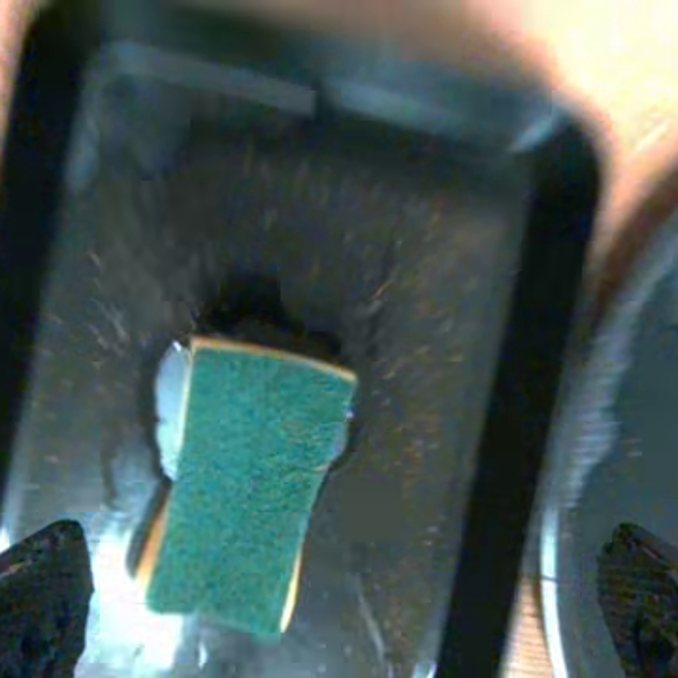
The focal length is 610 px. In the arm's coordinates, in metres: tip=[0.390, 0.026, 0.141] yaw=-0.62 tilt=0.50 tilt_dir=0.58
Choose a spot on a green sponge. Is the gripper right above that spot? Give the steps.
Green sponge: at (247, 479)
Where the gripper would land: (278, 444)
Error right in the image ≈ -0.010 m
Error up in the image ≈ -0.012 m
Image right, in the arm's axes = (cos(yaw), sin(yaw)) = (cos(-0.62), sin(-0.62)) = (0.814, -0.581)
Image up, in the arm's axes = (-sin(yaw), cos(yaw)) = (0.581, 0.814)
Move = error right × image right + error up × image up = -0.010 × (0.814, -0.581) + (-0.012) × (0.581, 0.814) = (-0.015, -0.004) m
Goal = tip + move = (0.390, 0.026) + (-0.015, -0.004) = (0.375, 0.022) m
Length of the move = √((-0.015)² + (-0.004)²) = 0.016 m
Lined up (within 0.02 m)? 0.016 < 0.02, so yes
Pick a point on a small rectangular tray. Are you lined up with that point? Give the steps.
Small rectangular tray: at (2, 339)
Where the gripper would land: (278, 444)
Error right in the image ≈ -0.088 m
Error up in the image ≈ 0.033 m
Image right, in the arm's axes = (cos(yaw), sin(yaw)) = (cos(-0.62), sin(-0.62)) = (0.814, -0.581)
Image up, in the arm's axes = (-sin(yaw), cos(yaw)) = (0.581, 0.814)
Move = error right × image right + error up × image up = -0.088 × (0.814, -0.581) + 0.033 × (0.581, 0.814) = (-0.052, 0.078) m
Goal = tip + move = (0.390, 0.026) + (-0.052, 0.078) = (0.338, 0.104) m
Length of the move = √((-0.052)² + 0.078²) = 0.094 m
Lined up (within 0.02 m)? 0.094 ≥ 0.02, so no
